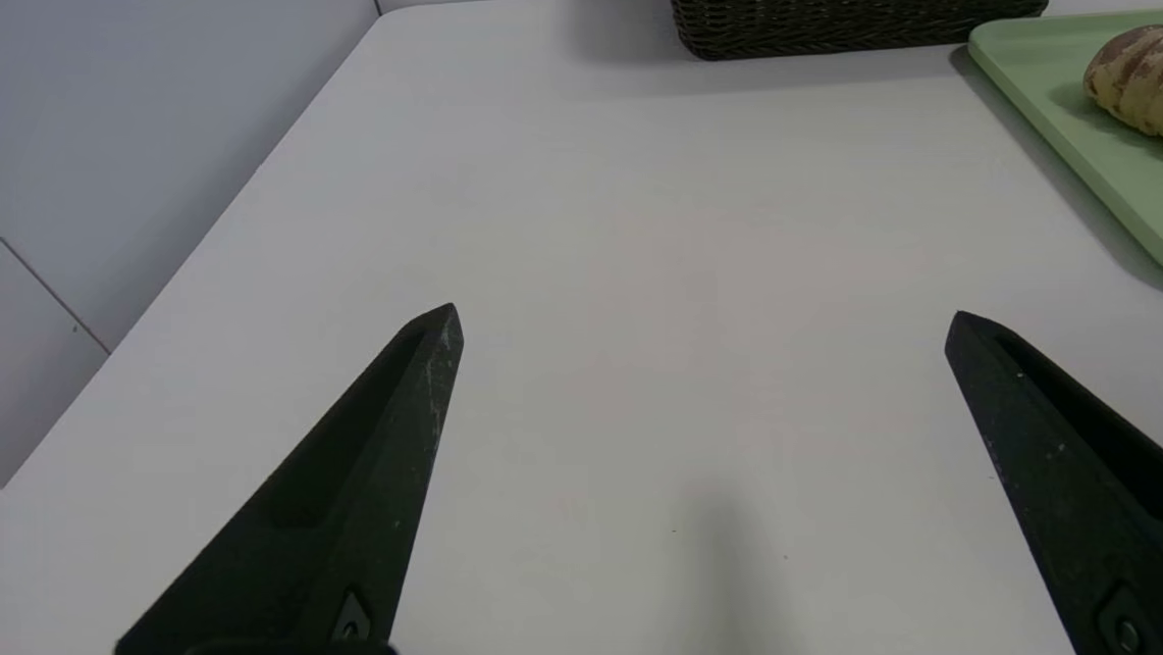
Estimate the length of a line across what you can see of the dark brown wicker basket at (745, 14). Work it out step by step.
Physical size ≈ 22.1 cm
Edges: (675, 17), (1018, 17)
Size in pixels = 1018 - 675 = 343 px
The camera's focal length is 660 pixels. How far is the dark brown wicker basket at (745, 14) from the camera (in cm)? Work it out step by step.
Distance from the camera = focal length × physical size / size in pixels = 660 × 22.1 / 343 = 42.5 cm
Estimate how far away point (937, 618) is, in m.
0.171
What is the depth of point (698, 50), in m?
0.431
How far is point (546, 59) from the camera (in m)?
0.455
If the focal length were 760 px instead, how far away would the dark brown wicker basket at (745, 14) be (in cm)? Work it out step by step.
Distance from the camera = focal length × physical size / size in pixels = 760 × 22.1 / 343 = 49.0 cm
